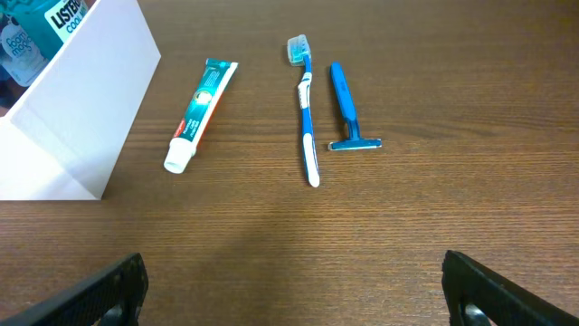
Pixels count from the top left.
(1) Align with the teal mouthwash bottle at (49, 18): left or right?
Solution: Measured against the claw, the teal mouthwash bottle at (49, 18) lies left.
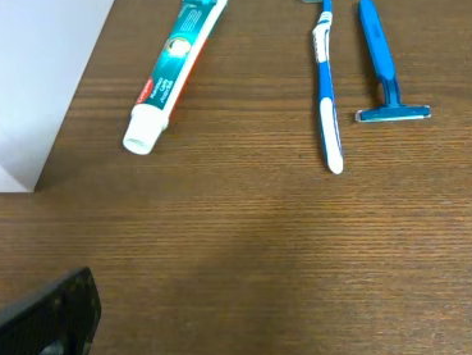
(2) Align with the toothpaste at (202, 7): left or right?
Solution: Measured against the claw, the toothpaste at (202, 7) lies left.
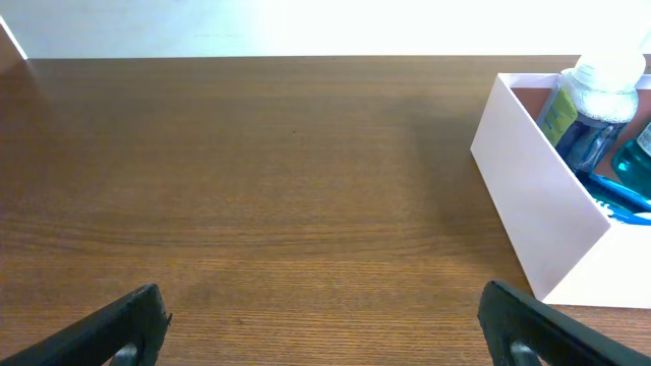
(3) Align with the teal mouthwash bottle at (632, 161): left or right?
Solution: Measured against the claw, the teal mouthwash bottle at (632, 161) lies right.
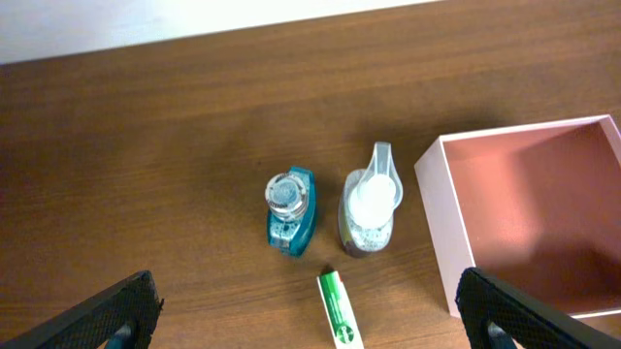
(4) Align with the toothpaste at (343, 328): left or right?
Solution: Measured against the claw, the toothpaste at (343, 328) lies right.
